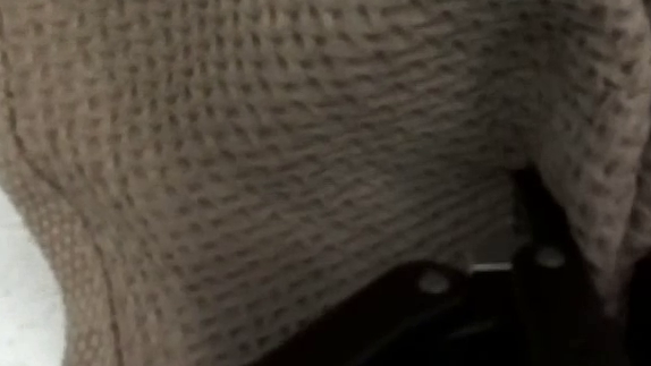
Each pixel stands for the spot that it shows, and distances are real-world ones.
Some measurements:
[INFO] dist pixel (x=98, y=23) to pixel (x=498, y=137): 3.0 inches
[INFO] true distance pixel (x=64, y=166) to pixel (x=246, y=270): 1.7 inches
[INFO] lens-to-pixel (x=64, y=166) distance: 6.8 inches
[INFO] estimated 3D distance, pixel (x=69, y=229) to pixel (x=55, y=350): 2.8 inches
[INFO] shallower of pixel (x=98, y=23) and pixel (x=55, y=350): pixel (x=98, y=23)
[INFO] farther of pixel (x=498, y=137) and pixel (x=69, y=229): pixel (x=69, y=229)
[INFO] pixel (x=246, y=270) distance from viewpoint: 6.6 inches
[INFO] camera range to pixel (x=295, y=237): 6.4 inches
